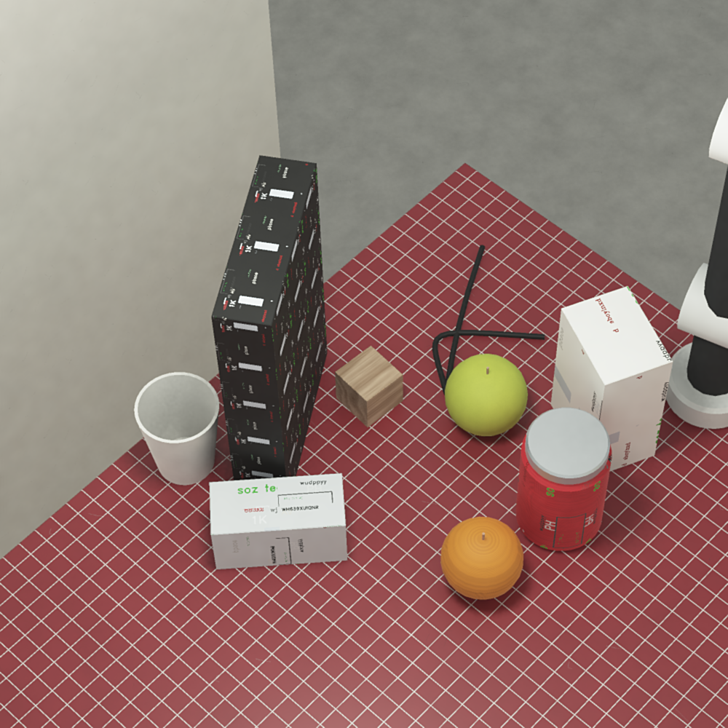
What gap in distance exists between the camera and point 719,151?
1677 millimetres

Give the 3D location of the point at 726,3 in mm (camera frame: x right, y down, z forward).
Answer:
(666, -664, 3637)

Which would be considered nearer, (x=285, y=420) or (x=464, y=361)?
(x=285, y=420)

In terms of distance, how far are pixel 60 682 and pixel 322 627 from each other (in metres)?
0.252

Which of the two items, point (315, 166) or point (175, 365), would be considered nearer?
point (315, 166)

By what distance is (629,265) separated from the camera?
3.296 m

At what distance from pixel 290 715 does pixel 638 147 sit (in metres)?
1.844

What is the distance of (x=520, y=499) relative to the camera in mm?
1890

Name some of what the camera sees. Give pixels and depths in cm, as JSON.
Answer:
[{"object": "box", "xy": [272, 321], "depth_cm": 170.7}, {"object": "cup", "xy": [177, 419], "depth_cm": 197.6}]

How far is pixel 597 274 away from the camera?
2110 mm

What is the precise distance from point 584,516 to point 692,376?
8.17 inches

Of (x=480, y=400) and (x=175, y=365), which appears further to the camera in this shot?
(x=175, y=365)

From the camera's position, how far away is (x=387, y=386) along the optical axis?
1.977 m

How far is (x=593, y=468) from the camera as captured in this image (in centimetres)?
181.2

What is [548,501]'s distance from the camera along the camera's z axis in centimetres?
184.4

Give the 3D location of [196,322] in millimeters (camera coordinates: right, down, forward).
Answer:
(-222, -55, 2623)

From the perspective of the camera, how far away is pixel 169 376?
1928 millimetres

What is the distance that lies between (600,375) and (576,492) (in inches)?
4.38
